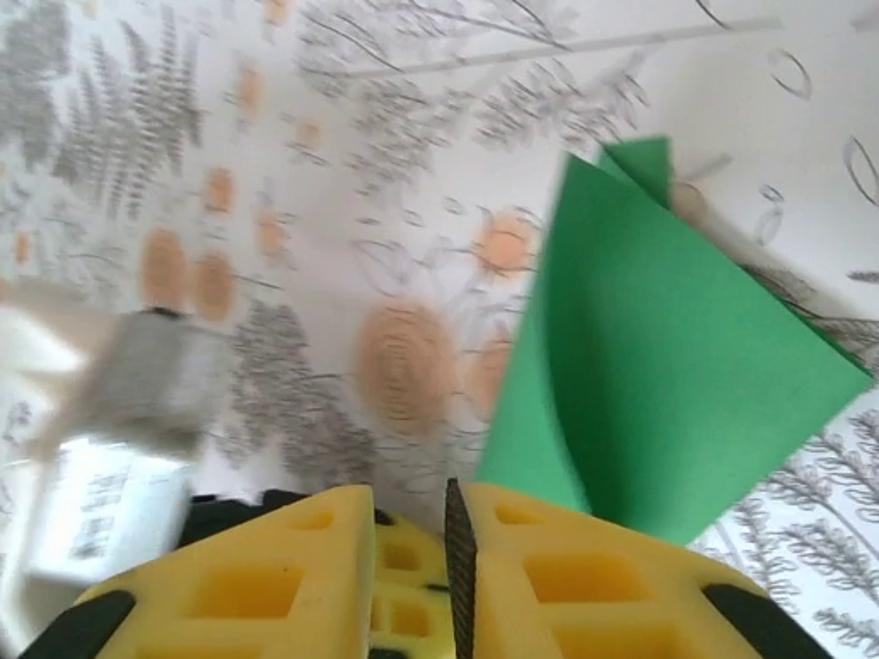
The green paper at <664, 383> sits eight centimetres from the gripper's fingertips.
